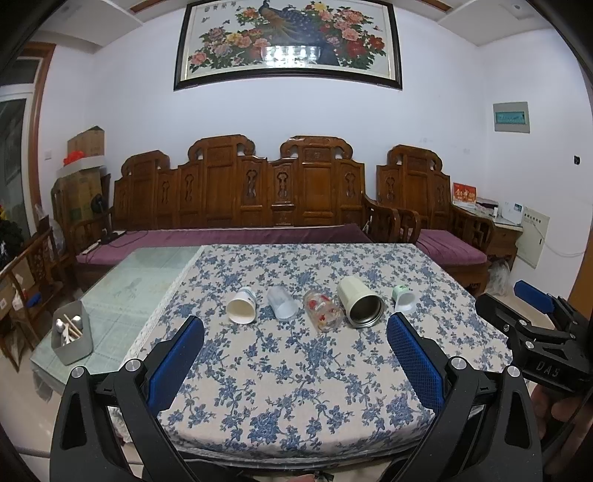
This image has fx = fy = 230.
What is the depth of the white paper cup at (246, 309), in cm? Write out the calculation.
True span: about 6.9 cm
Endpoints: (232, 298), (255, 316)
Span in pixels = sqrt((255 - 232)^2 + (316 - 298)^2) = 29 px
Depth = focal length * true span / span in pixels = 230 * 6.9 / 29 = 54.7 cm
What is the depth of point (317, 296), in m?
0.540
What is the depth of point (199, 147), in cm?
148.4
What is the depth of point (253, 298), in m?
0.553
